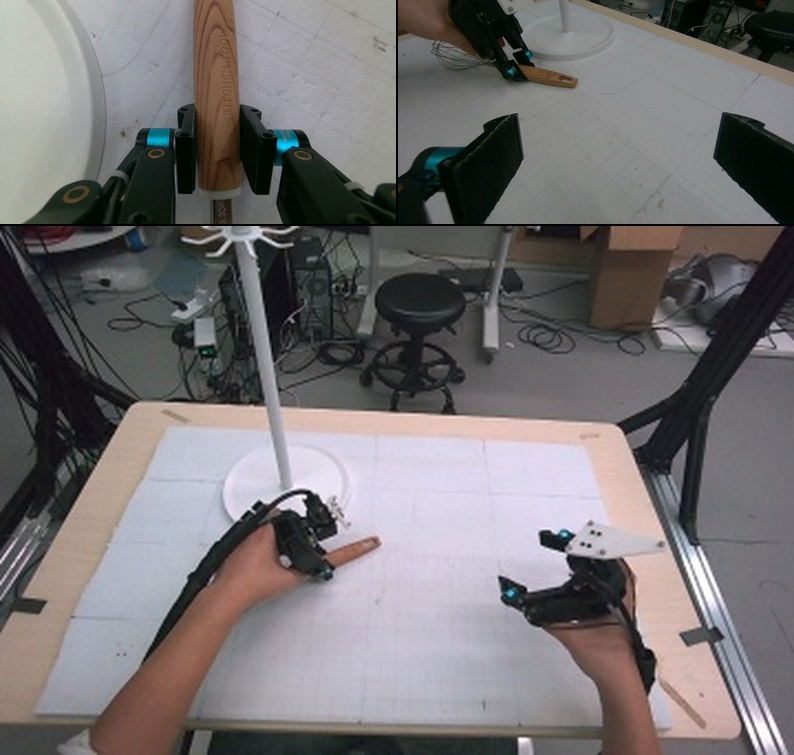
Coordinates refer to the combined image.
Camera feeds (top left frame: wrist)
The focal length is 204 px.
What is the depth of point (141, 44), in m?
0.11
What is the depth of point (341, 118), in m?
0.11
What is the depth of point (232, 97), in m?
0.08
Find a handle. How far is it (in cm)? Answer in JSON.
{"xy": [215, 70], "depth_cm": 8.0}
